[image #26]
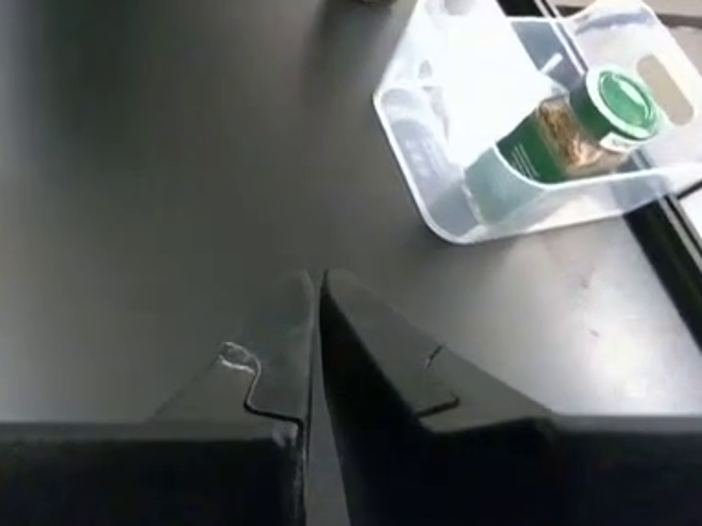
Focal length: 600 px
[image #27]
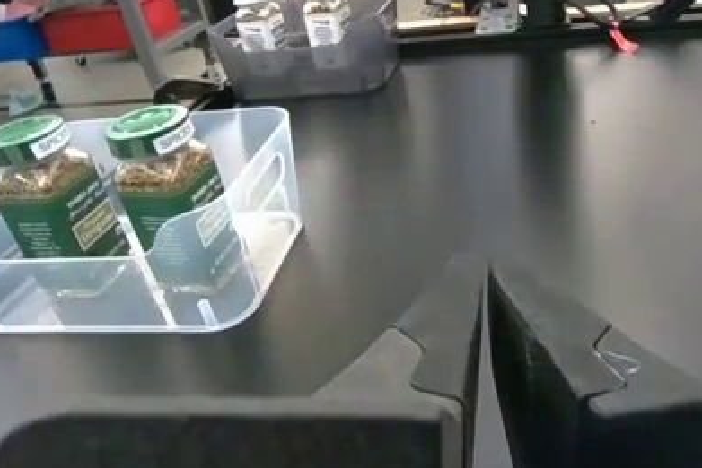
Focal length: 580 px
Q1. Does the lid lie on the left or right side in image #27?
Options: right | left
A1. left

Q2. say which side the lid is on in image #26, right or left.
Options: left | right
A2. right

